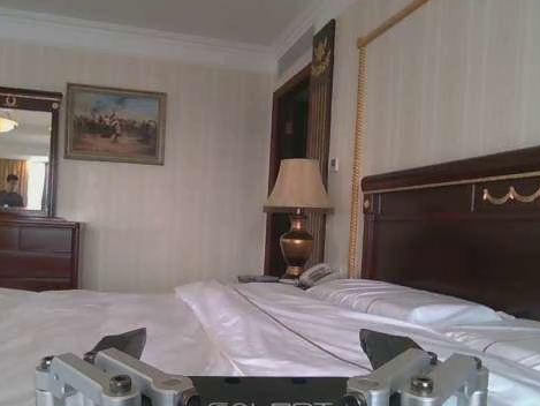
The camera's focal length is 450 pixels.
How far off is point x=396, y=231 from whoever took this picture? Roughly 84.1in from the viewpoint.
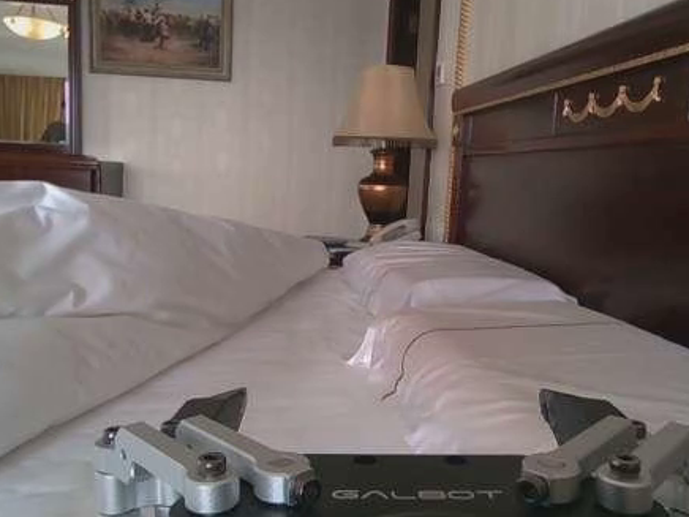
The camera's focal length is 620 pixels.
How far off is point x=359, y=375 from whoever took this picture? Roughly 38.7in from the viewpoint.
